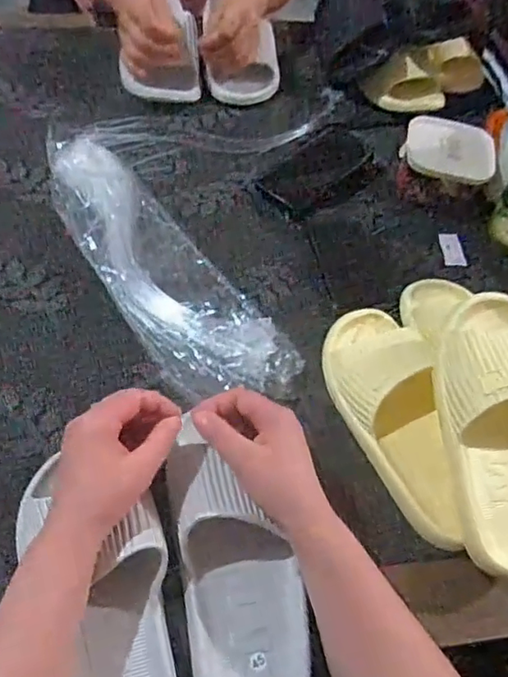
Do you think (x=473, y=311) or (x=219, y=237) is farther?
(x=219, y=237)

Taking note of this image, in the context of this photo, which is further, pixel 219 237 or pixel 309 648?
pixel 219 237

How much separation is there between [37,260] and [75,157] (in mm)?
139

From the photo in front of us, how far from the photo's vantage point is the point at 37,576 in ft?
1.22

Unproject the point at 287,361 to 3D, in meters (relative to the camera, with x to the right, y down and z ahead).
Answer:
(0.033, 0.025, 0.584)

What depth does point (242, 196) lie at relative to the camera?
755mm

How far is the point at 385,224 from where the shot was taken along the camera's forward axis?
744mm

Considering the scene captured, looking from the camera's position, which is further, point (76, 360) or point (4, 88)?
point (4, 88)

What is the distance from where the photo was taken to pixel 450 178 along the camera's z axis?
76.1 centimetres

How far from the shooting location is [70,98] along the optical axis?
848mm

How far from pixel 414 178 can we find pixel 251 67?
0.939 feet

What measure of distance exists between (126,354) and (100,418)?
0.16m

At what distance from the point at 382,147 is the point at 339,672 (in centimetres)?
66.8

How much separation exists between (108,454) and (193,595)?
0.430 ft

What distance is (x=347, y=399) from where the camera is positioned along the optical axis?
1.840 feet

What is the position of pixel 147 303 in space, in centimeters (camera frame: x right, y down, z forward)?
(-11.3, -3.5, 60.8)

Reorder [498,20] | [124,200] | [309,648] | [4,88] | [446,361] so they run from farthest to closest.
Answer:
1. [498,20]
2. [4,88]
3. [124,200]
4. [446,361]
5. [309,648]

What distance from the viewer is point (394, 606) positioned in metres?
0.41

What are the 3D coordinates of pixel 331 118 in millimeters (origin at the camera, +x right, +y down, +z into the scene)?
(110, -312, 876)

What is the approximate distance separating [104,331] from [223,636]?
317 millimetres

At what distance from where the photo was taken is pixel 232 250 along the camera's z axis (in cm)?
69.5

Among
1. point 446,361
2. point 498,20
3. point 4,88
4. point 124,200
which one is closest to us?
point 446,361

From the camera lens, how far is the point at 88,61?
90.1 centimetres
